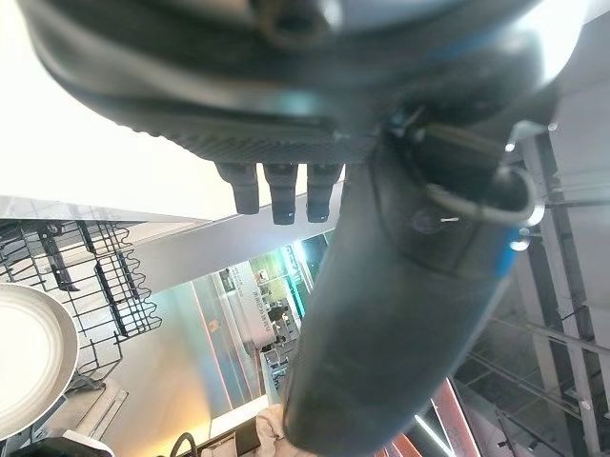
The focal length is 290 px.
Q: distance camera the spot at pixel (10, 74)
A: 0.179m.
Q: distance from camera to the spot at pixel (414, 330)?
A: 0.070m.
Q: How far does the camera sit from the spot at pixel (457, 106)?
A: 0.052m.
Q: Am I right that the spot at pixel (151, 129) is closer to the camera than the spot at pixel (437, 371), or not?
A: Yes.
